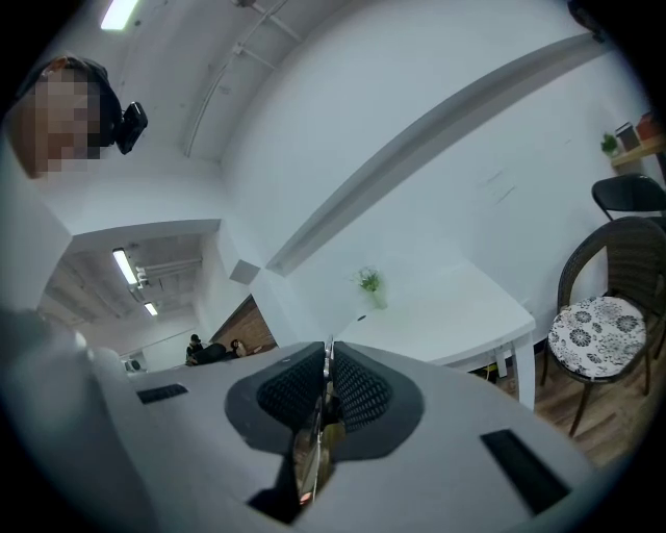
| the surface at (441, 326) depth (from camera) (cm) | 44.4 |
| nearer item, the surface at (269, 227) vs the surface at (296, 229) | surface at (296, 229) |
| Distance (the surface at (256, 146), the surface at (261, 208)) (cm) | 64.3 |
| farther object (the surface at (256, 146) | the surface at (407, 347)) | surface at (256, 146) |
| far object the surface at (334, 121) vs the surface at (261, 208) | surface at (261, 208) |
